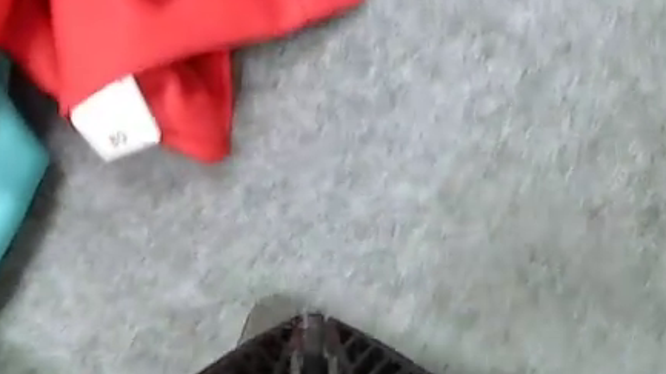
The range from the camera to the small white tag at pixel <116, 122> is 158 millimetres.
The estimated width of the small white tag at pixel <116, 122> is 16 millimetres.
